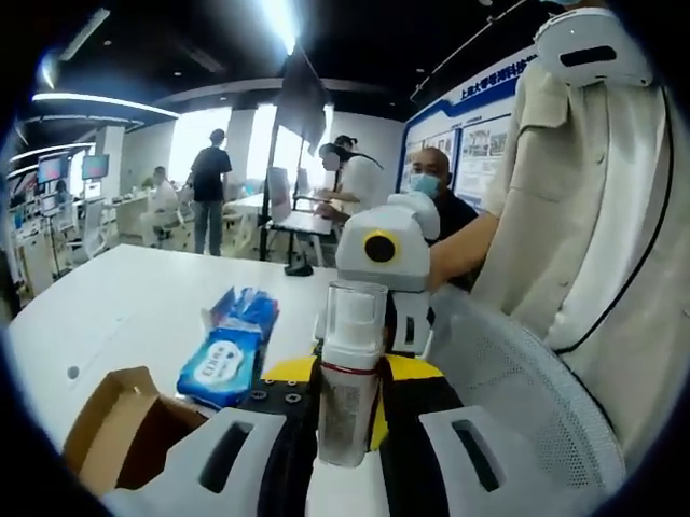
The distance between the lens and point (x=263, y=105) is 379.3 centimeters.
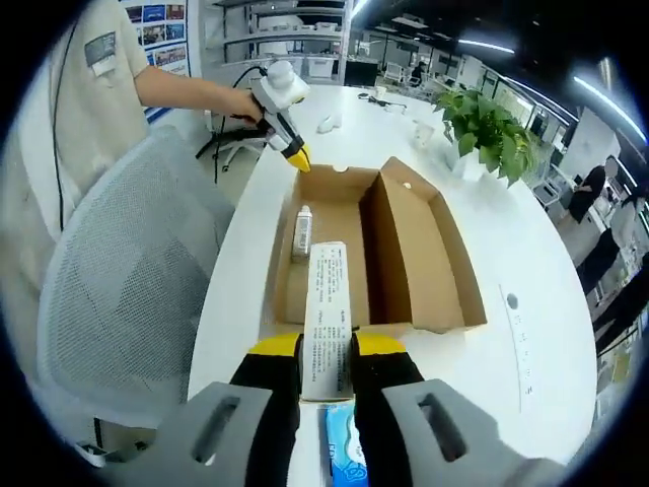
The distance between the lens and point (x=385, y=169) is 38.5 centimeters.
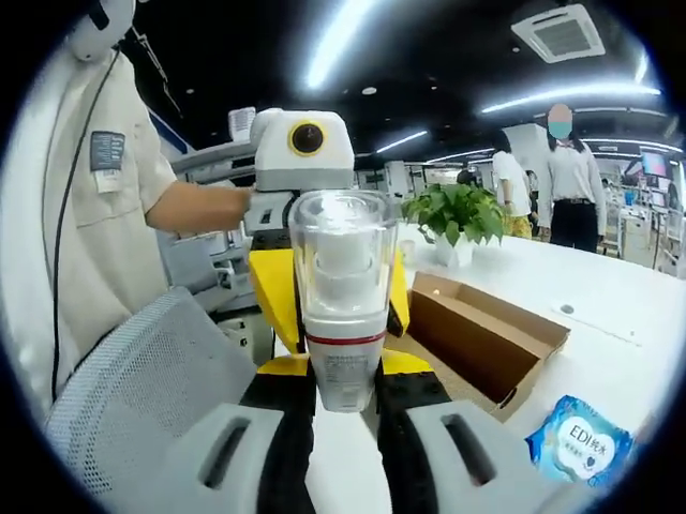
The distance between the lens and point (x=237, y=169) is 315.0 centimeters.
